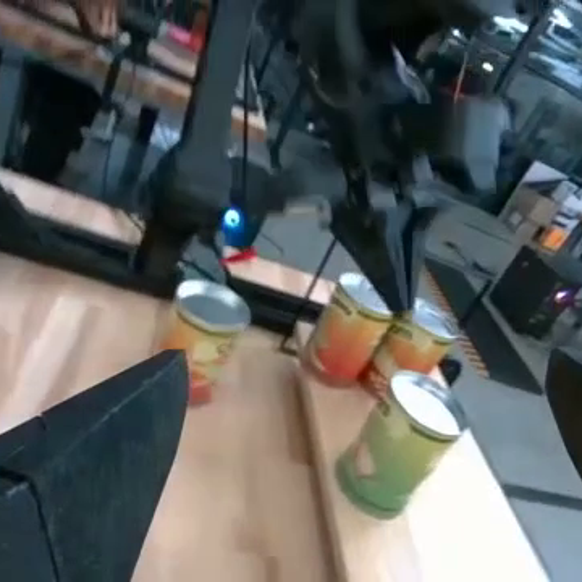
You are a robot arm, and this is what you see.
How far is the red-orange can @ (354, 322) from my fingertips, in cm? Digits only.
39.2
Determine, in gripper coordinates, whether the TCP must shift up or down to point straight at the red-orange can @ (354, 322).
down
